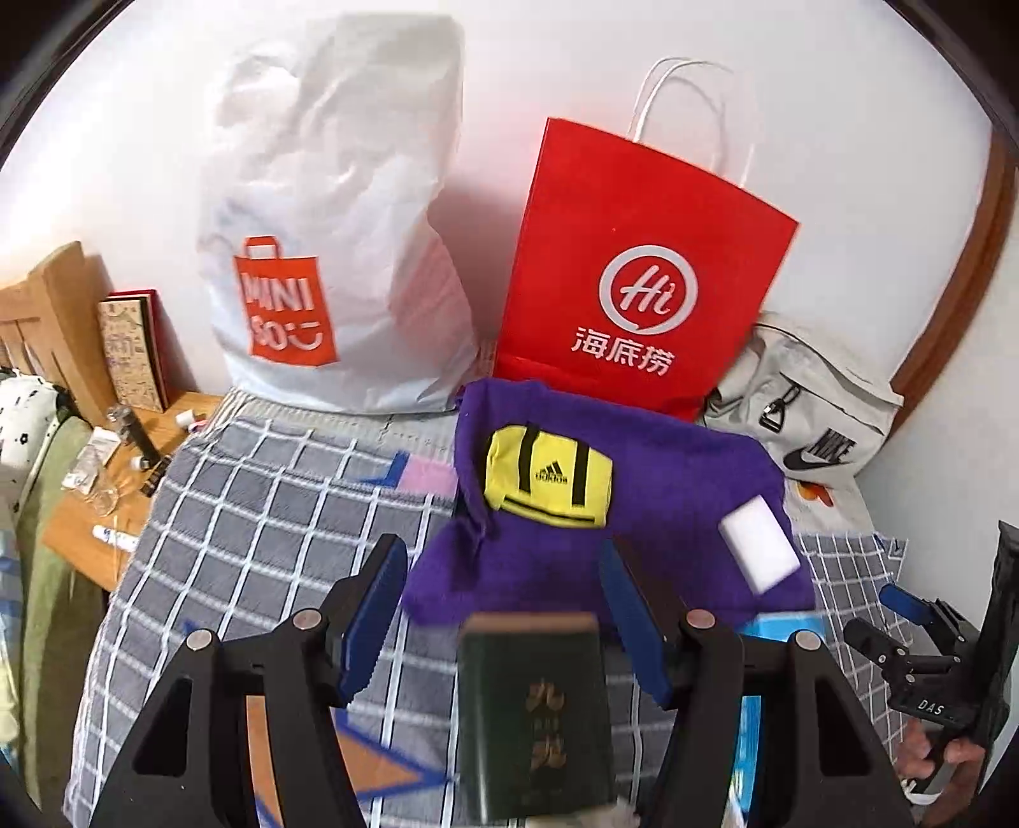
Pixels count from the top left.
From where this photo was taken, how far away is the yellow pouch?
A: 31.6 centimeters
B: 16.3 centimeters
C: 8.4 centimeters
A
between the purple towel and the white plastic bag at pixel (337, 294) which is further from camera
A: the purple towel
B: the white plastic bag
A
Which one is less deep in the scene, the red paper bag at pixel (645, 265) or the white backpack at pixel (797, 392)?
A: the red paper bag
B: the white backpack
A
